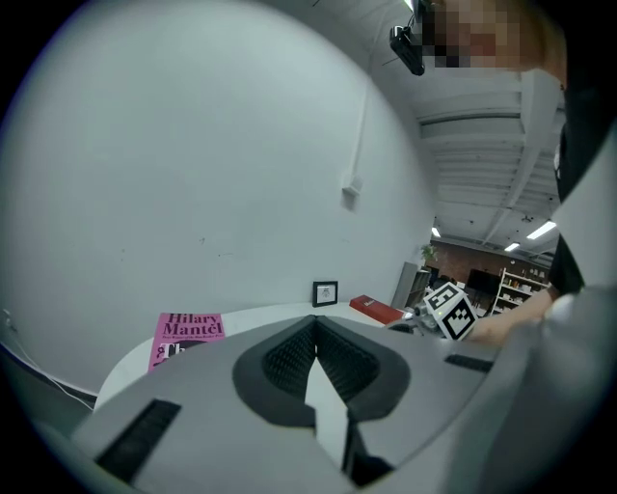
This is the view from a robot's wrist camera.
So how far away from us is pixel x=294, y=133 in this picture? Tell me briefly.

Somewhere near 454 millimetres.

Tell me the distance from the viewpoint to pixel x=396, y=233. Tell me briefly.

It's about 1038 millimetres away.

Depth of pixel x=317, y=117 from the viewer? Tell me briefly.

I'd say 484 millimetres.

Say how far pixel x=419, y=201 is from pixel x=317, y=117. Tell me briefly.

Just about 1366 millimetres.

pixel x=261, y=263 further from lens than pixel x=215, y=252

yes

